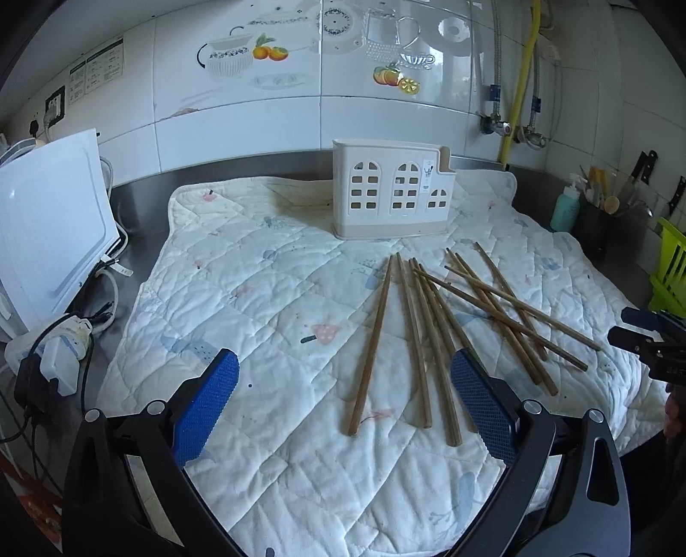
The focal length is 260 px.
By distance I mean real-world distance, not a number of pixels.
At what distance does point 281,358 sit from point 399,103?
1.636 feet

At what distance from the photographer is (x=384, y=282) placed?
0.985ft

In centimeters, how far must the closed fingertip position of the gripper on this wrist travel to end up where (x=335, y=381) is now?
8.2

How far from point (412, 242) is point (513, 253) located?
18.0 cm

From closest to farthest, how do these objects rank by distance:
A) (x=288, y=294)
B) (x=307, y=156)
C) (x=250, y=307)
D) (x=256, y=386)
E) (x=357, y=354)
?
(x=256, y=386) → (x=357, y=354) → (x=250, y=307) → (x=288, y=294) → (x=307, y=156)

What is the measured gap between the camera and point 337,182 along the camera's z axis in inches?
13.92

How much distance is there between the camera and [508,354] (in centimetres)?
21.3

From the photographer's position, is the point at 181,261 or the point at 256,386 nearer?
the point at 256,386

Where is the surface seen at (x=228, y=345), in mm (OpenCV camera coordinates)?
(-106, 62, 218)

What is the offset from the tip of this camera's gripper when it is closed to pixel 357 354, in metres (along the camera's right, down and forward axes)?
(0.011, 0.031, 0.089)

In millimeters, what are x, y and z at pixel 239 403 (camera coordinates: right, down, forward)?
(-81, 96, 173)

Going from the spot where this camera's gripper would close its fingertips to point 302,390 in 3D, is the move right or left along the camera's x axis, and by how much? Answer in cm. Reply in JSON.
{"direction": "left", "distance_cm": 3.3}

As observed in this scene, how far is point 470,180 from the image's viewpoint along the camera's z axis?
522 millimetres

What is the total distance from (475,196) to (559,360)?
0.452 m

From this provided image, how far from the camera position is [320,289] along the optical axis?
29.0 cm

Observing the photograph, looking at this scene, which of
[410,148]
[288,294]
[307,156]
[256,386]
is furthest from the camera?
[307,156]

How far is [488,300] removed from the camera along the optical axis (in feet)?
0.890

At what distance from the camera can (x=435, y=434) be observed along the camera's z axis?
157 millimetres

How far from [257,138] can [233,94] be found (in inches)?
4.08

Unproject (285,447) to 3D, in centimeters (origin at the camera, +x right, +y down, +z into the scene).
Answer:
(-4.0, 11.5, 14.9)

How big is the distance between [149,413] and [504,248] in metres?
0.477

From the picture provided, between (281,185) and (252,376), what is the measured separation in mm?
358

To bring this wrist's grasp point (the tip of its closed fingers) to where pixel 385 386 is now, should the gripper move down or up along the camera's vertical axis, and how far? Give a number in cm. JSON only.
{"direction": "down", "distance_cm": 5.1}

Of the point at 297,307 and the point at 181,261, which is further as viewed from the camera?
the point at 181,261

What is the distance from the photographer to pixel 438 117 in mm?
464

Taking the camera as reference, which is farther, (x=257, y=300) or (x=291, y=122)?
(x=291, y=122)

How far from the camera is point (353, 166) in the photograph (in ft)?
1.088
